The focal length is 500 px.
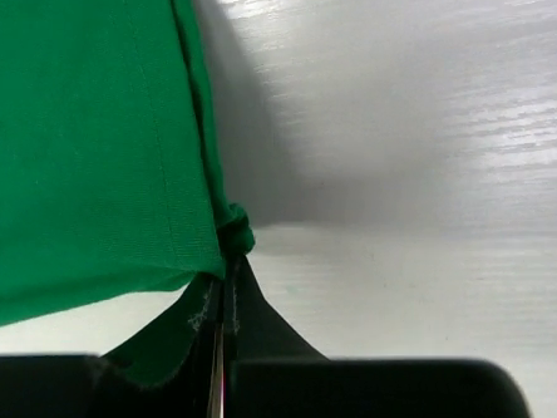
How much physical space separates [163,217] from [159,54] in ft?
0.177

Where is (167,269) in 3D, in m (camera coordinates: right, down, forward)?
(-0.040, 0.021, 0.175)

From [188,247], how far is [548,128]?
11.1 centimetres

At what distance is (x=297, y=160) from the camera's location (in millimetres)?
151

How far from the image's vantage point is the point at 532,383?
0.169 m

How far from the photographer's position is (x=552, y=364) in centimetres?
16.4

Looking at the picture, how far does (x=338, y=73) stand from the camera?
136 millimetres

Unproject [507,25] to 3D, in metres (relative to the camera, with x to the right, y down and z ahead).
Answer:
(0.055, -0.044, 0.122)

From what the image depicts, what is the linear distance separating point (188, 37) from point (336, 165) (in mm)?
57

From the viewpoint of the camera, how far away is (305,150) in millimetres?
149

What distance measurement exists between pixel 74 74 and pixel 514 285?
15.1cm

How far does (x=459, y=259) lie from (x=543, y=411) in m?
0.067

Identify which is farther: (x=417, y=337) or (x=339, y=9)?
(x=417, y=337)

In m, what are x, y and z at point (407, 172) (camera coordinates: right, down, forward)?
(0.037, -0.010, 0.145)

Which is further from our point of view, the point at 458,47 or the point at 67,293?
the point at 67,293

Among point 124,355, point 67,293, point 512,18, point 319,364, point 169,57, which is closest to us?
point 319,364

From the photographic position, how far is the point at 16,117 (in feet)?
0.539

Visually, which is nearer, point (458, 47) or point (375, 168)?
point (458, 47)

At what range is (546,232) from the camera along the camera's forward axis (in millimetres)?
144

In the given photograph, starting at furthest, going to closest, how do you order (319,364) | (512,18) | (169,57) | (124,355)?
(169,57)
(512,18)
(124,355)
(319,364)

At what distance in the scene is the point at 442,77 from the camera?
131mm

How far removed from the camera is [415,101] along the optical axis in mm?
135

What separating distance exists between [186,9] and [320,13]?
0.123 feet
